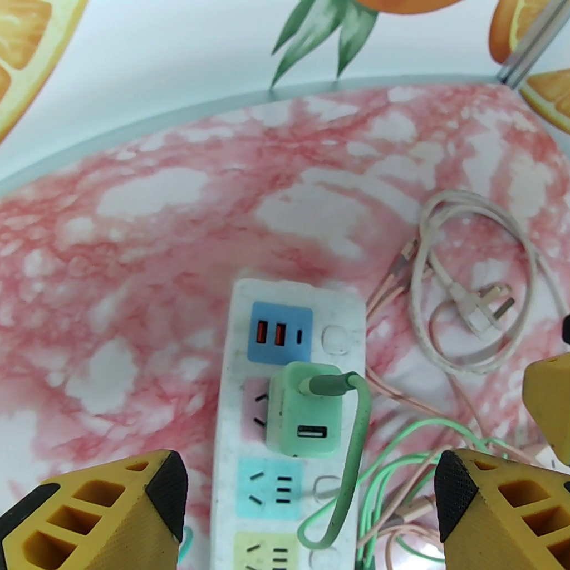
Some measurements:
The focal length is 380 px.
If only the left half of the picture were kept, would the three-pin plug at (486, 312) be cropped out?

Yes.

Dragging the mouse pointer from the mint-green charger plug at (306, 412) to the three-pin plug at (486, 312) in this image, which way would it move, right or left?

Right.

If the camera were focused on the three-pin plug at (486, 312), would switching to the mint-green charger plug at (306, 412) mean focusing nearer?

Yes.

